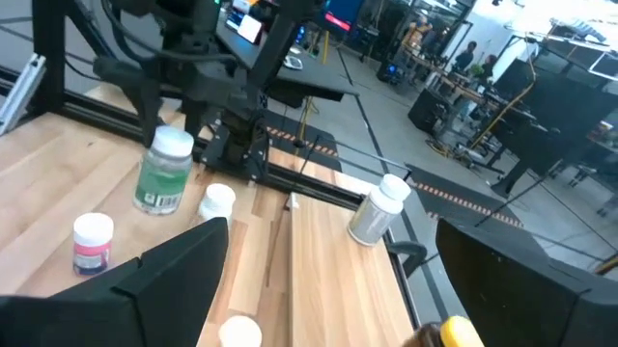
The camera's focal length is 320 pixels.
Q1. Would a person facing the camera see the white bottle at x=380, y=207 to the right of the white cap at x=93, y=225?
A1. No

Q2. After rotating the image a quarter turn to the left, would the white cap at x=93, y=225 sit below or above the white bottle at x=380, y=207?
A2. Below

